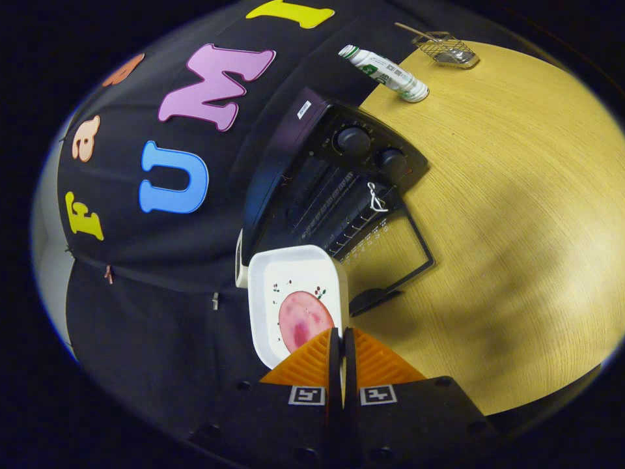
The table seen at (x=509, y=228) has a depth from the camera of 15.8 cm.
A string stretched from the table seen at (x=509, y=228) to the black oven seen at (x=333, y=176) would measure 33.0 cm.
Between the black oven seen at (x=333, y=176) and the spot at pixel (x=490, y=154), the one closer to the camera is the spot at pixel (x=490, y=154).
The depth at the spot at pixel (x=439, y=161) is 26.3 cm.
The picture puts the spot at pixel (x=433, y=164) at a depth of 27.4 cm.
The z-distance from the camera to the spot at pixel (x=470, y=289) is 18.9 cm.
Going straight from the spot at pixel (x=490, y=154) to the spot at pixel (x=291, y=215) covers 45.6 cm.
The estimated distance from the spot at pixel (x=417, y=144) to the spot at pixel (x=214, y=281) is 115.0 cm.
